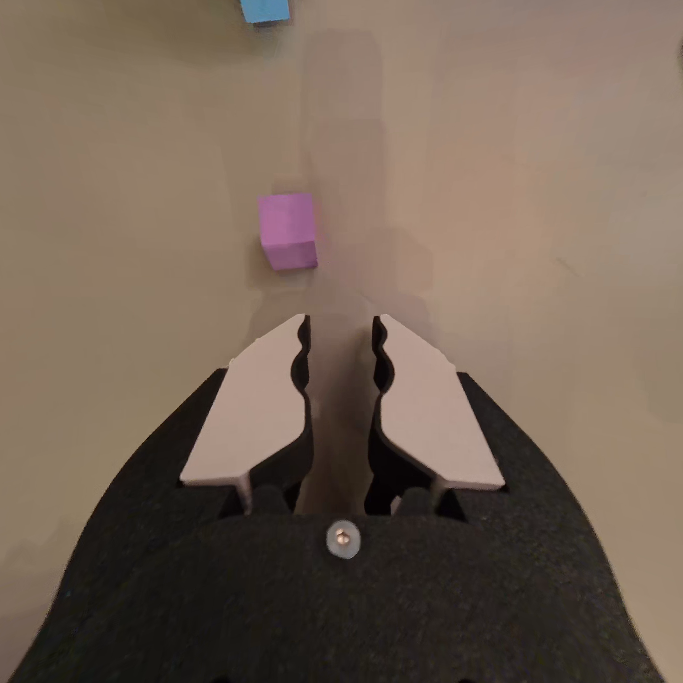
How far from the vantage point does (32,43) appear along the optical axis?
17.3 centimetres

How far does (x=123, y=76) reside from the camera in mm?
171

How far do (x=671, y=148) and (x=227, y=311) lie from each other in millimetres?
278

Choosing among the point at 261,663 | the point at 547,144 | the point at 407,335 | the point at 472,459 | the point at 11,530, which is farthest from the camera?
the point at 547,144

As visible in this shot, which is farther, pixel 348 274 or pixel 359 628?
pixel 348 274

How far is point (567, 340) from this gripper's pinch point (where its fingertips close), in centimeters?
12.1

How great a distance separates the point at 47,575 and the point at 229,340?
0.432 feet

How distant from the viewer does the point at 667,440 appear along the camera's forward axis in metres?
0.146

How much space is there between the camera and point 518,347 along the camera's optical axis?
153 mm

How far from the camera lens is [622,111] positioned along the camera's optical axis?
0.575 ft

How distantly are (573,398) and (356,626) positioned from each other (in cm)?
16.1

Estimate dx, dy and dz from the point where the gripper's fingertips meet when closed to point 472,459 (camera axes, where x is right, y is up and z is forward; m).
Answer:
(0.030, -0.038, -0.076)

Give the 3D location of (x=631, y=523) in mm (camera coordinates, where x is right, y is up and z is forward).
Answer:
(141, -89, 140)

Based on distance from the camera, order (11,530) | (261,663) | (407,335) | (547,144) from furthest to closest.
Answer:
(547,144) → (11,530) → (407,335) → (261,663)

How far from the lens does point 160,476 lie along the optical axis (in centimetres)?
6.2

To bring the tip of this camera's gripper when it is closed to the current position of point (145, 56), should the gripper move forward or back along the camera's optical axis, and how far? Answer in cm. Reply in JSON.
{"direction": "forward", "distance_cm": 3.1}

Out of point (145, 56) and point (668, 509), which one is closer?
point (668, 509)

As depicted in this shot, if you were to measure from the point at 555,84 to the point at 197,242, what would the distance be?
237 mm

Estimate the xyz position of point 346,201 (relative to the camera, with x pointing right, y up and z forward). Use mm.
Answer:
(3, 79, 163)

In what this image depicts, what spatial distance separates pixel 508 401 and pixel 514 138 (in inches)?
6.12

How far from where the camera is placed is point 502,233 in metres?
0.162

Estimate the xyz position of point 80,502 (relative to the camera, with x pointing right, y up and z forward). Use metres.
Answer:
(-0.123, -0.076, 0.135)

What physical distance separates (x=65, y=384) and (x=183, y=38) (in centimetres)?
21.4

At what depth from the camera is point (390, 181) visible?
166mm

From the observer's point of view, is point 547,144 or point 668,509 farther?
point 547,144

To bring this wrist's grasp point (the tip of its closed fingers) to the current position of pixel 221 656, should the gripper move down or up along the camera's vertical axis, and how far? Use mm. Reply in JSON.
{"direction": "down", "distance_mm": 52}

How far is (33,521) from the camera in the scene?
0.134 m
